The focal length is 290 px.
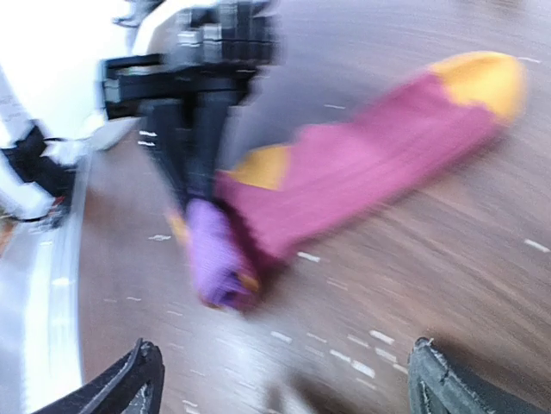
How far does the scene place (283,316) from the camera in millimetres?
133

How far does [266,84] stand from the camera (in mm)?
281

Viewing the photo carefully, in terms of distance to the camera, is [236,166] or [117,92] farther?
[236,166]

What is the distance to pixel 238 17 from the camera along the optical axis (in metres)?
0.083

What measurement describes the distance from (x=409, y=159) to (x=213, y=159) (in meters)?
0.109

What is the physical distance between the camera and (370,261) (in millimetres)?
129

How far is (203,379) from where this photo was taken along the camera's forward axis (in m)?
0.129

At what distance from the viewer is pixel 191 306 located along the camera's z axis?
161 millimetres

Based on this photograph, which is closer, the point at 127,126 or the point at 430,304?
the point at 430,304

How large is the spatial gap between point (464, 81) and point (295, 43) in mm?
227

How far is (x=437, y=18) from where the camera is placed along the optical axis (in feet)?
0.734

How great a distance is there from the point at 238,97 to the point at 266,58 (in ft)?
0.297

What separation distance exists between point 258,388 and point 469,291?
0.101 meters

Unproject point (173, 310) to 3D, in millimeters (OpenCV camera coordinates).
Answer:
(-66, 65, 165)

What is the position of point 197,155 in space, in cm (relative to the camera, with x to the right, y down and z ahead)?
(-4.7, -2.9, 16.3)

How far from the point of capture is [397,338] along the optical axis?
0.339ft

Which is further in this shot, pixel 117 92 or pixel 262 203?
pixel 262 203
